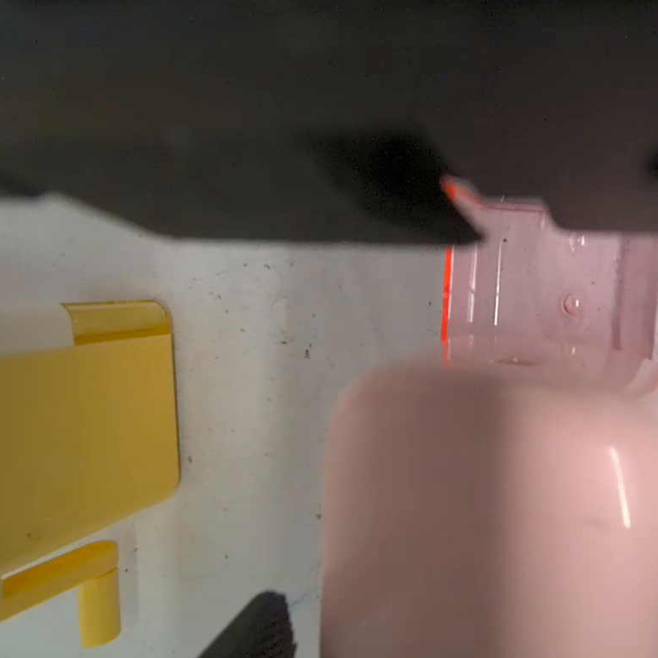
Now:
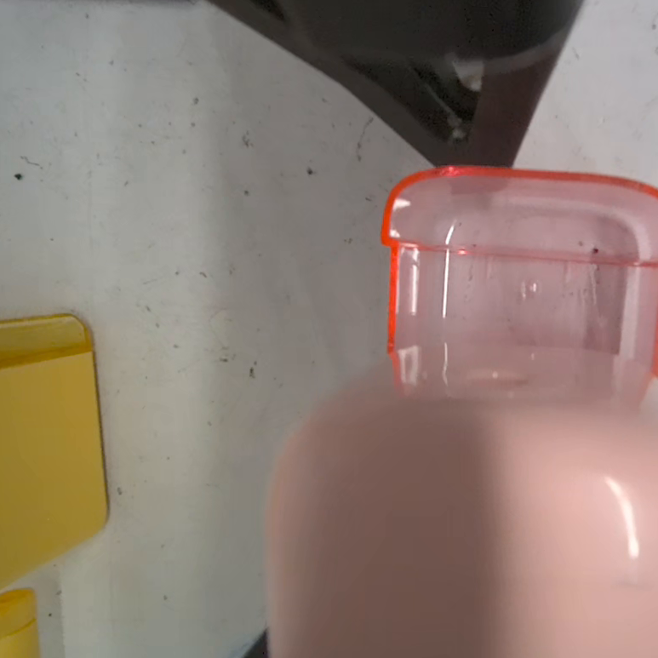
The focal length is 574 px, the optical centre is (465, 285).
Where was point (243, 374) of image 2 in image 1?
[299, 354]
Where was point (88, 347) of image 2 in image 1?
[168, 330]
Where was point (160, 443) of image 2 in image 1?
[226, 415]
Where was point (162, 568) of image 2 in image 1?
[224, 528]
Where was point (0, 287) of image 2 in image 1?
[95, 277]
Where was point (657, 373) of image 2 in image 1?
out of view
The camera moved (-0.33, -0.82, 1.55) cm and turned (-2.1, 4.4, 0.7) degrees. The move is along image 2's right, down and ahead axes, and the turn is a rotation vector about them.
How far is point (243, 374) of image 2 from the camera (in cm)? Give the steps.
In image 1: (299, 354)
Lens distortion: small
Corrected for the turn = (299, 354) rotated by (2.1, -4.4, -0.7) degrees = (252, 337)
Disparity in y = 337 - 374 = -37 px
Pixels from centre = 337 - 285 = 52 px
Depth = (focal length · move down - pixels from centre · move ahead) / disparity = (574 · (-0.82) - 52 · 1.55) / (-37) = (-470.68 - 80.6) / (-37) = -551.28 / (-37) = 14.9 cm
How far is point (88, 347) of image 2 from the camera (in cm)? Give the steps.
In image 1: (168, 330)
Lens distortion: small
Corrected for the turn = (168, 330) rotated by (2.1, -4.4, -0.7) degrees = (111, 314)
Disparity in y = 314 - 347 = -33 px
Pixels from centre = 314 - 285 = 29 px
Depth = (focal length · move down - pixels from centre · move ahead) / disparity = (574 · (-0.82) - 29 · 1.55) / (-33) = (-470.68 - 44.95) / (-33) = -515.63 / (-33) = 15.6 cm
